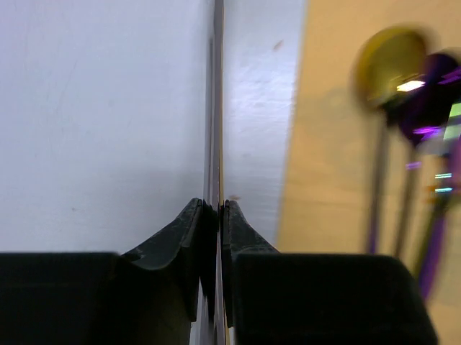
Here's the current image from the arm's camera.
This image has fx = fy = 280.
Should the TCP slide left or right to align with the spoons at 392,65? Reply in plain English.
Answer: Right, judging by the image.
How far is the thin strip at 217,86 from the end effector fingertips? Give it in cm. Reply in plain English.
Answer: Around 7.9 cm, I'd say.
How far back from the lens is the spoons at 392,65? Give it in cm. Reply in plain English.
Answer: That's 16.6 cm.
